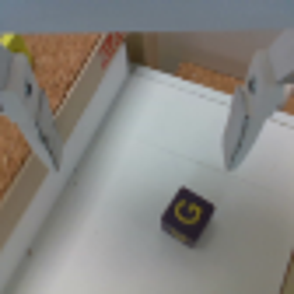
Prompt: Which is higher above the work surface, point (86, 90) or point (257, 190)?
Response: Point (86, 90) is higher.

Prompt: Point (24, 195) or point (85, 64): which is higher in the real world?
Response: It's point (85, 64).

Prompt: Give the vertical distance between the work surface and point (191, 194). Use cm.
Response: Its height is 3.8 cm.

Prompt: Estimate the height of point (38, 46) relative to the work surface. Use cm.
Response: Its height is 11.1 cm.

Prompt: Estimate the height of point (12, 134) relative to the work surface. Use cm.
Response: Its height is 10.9 cm.

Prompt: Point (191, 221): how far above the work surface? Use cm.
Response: It's 3.6 cm up.

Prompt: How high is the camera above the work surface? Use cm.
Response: It's 33.6 cm up.

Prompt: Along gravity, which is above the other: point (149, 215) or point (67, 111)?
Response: Point (67, 111) is higher.

